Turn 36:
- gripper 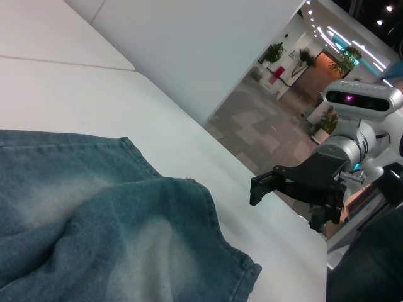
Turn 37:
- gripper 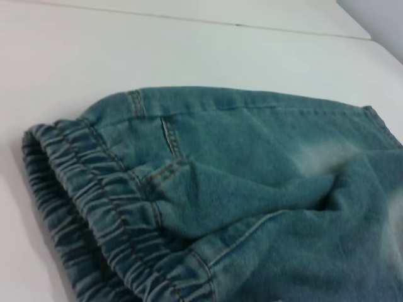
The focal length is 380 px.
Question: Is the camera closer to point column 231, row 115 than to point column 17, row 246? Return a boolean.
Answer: false

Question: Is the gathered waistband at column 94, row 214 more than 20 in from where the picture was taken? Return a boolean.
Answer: false

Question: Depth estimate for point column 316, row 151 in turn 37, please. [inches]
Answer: 16.6 in.

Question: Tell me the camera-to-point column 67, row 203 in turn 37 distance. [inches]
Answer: 9.3 in or so.

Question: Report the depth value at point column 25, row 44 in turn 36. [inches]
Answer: Looks like 23.7 in.

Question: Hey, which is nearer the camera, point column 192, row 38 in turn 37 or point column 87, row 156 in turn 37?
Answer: The closer one is point column 87, row 156 in turn 37.

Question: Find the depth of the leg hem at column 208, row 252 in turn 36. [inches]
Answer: Depth: 18.3 in.

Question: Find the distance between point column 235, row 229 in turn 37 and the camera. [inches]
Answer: 10.5 in or so.

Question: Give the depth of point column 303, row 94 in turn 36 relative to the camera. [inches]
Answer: Looks like 199.6 in.

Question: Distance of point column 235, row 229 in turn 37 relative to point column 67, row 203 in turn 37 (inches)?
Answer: That's roughly 4.4 in.

